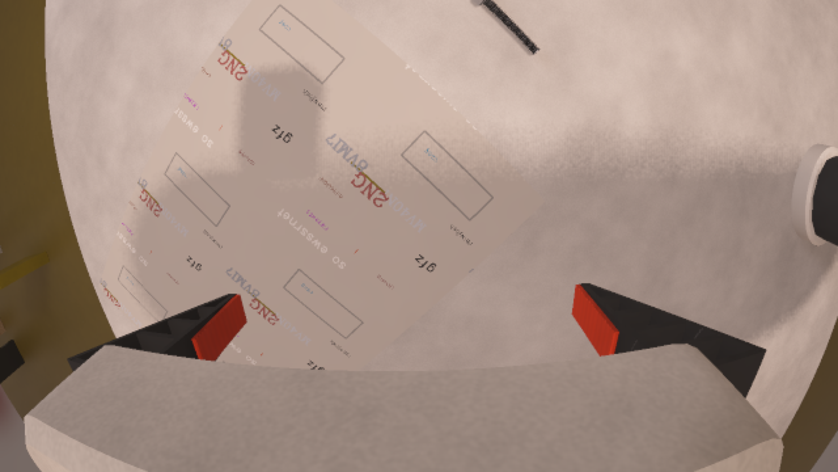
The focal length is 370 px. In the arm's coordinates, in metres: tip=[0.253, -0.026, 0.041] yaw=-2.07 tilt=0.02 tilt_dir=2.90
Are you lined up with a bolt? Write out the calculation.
Bolt: pixel (510, 24)
Where the gripper would land: (415, 208)
Error right in the picture ≈ 0.056 m
Error up in the picture ≈ 0.101 m
Picture right, in the arm's axes = (cos(yaw), sin(yaw)) = (cos(-2.07), sin(-2.07)) = (-0.479, -0.878)
Picture up, in the arm's axes = (-sin(yaw), cos(yaw)) = (0.878, -0.479)
Move = error right * picture right + error up * picture up = 0.056 * (-0.479, -0.878) + 0.101 * (0.878, -0.479) = (0.062, -0.098) m
New position = tip + move = (0.253, -0.026) + (0.062, -0.098) = (0.315, -0.124) m
Distance to move = sqrt(0.062^2 + (-0.098)^2) = 0.116 m
Lined up (within 0.02 m)? 0.116 >= 0.02, so no
